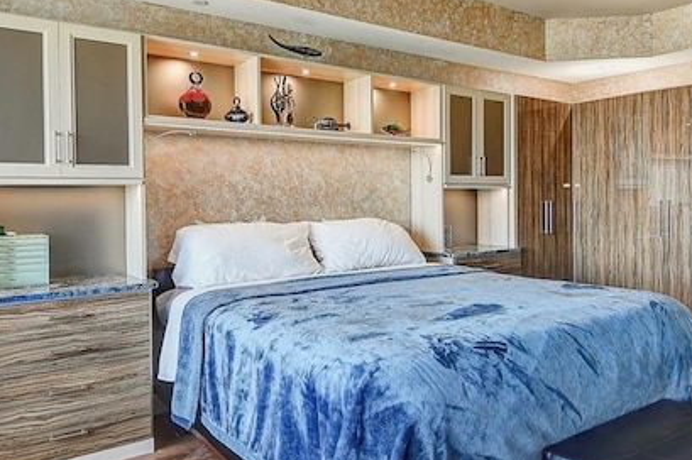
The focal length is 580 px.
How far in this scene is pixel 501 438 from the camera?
1.84 meters

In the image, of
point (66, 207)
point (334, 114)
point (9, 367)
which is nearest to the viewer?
point (9, 367)

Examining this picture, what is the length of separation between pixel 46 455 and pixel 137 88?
1.78 m

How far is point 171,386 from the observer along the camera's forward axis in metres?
3.34

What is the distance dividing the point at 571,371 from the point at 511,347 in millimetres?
273

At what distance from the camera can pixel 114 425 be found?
9.60 feet

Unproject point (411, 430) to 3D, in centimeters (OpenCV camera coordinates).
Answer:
(19, 56, 165)

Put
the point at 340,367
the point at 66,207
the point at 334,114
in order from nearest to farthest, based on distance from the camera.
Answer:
the point at 340,367 < the point at 66,207 < the point at 334,114

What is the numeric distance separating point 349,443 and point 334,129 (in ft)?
8.12

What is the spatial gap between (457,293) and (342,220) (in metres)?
1.41

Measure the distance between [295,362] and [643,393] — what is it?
4.66ft

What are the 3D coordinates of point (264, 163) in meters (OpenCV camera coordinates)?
(-0.53, -0.45, 3.90)

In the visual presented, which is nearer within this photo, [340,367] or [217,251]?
[340,367]

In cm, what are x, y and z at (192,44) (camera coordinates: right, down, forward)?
(-85, -104, 325)

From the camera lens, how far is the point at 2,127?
276cm

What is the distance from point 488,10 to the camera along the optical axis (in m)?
4.29

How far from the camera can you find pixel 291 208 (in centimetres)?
402

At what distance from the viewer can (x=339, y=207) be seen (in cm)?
424

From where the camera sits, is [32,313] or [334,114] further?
[334,114]

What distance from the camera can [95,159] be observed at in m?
2.97

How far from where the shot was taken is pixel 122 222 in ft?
11.1

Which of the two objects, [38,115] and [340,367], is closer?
[340,367]

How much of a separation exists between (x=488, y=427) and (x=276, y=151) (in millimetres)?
2589
